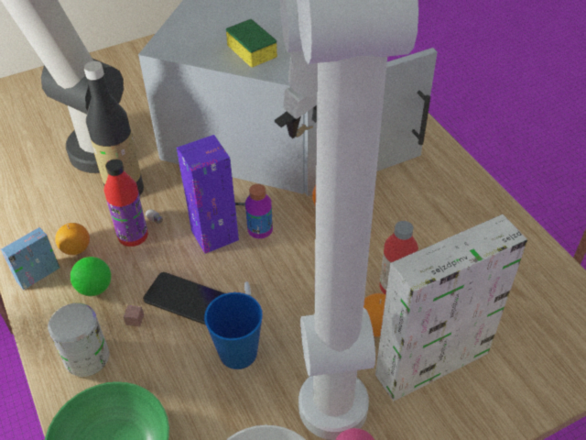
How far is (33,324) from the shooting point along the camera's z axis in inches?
49.77

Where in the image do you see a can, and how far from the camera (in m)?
(79, 339), 1.116 m

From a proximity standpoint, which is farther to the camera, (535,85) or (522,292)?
(535,85)

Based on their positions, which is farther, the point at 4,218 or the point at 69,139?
the point at 69,139

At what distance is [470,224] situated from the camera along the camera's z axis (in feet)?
4.61

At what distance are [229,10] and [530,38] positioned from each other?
2195mm

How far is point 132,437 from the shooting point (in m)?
1.12

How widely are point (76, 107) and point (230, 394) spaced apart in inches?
24.66

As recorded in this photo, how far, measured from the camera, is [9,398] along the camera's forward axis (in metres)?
2.09

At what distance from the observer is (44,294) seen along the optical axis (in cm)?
130.6

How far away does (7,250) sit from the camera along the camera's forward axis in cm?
125.4

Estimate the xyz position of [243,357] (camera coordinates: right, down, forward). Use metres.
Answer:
(-0.080, 0.220, 1.166)

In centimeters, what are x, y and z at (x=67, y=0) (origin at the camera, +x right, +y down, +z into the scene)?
(-51.9, -50.5, 168.3)

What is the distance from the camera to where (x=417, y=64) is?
133.9 cm

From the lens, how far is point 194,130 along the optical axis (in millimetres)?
1438

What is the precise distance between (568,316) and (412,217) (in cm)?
33.6

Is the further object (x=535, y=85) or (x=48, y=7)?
(x=535, y=85)

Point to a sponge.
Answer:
(252, 42)

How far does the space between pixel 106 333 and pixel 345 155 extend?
0.70 metres
